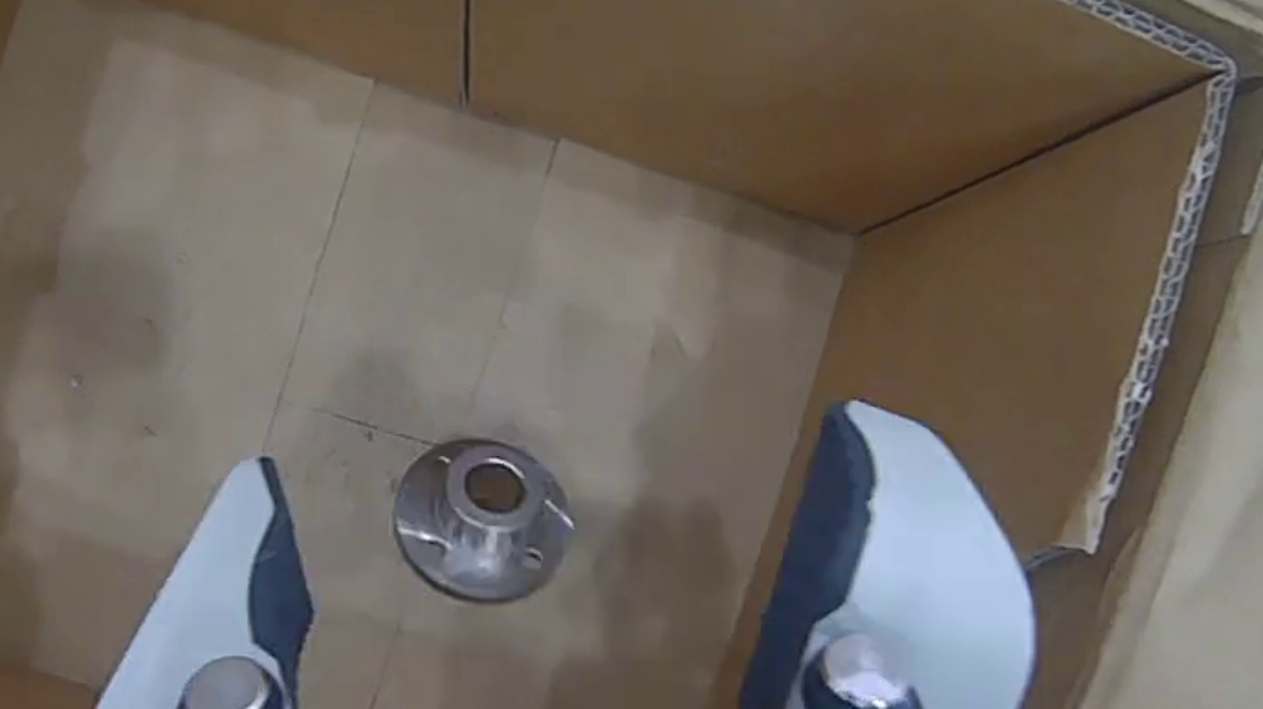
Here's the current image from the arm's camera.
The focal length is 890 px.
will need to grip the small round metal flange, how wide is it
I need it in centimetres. 6.1 centimetres
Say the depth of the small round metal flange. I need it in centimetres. 30.2 centimetres
